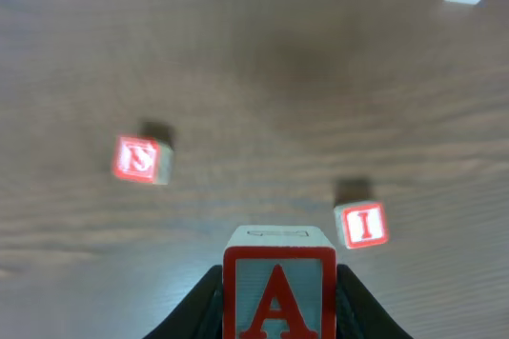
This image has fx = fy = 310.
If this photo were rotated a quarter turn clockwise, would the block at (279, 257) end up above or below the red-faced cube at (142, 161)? below
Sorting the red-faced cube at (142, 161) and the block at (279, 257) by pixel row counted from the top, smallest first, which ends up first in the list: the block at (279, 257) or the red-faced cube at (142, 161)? the red-faced cube
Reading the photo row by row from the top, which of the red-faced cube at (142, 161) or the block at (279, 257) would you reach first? the red-faced cube
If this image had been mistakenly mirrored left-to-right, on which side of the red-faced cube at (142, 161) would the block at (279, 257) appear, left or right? left
